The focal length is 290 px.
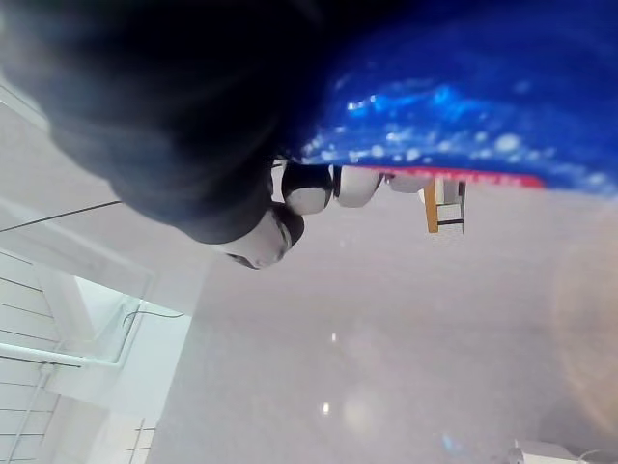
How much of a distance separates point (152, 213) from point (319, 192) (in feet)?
0.203

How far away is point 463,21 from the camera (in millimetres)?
39

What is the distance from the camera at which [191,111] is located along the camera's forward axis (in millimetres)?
50

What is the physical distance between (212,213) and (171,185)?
0.051ft

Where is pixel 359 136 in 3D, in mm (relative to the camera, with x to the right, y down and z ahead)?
(12, -22, 61)

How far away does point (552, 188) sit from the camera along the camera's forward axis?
5.4cm

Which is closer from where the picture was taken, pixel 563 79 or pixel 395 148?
pixel 563 79

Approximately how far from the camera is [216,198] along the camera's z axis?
0.242ft

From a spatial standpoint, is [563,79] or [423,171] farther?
[423,171]

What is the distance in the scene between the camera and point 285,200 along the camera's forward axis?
116 millimetres

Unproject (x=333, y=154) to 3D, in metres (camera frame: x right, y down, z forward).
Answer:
(0.008, -0.021, 0.069)

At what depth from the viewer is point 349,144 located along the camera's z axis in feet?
0.212

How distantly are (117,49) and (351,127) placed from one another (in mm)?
41

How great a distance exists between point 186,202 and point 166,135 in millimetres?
21

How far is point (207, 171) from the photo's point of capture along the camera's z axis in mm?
63

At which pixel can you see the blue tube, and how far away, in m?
(463, 87), 0.046 m

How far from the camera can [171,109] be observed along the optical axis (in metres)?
0.048
